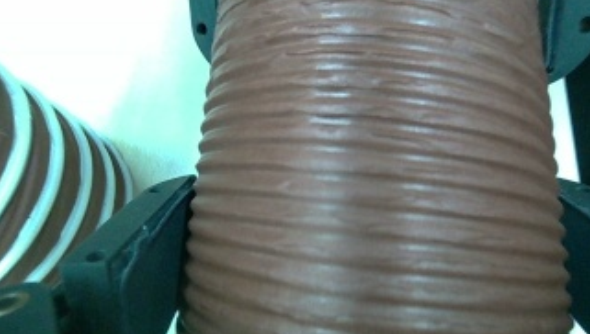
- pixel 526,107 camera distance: 6.0 cm.
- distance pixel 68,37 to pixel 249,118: 20.1 cm.
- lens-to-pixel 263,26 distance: 6.4 cm.
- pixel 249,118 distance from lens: 6.3 cm.
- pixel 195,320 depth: 6.5 cm.
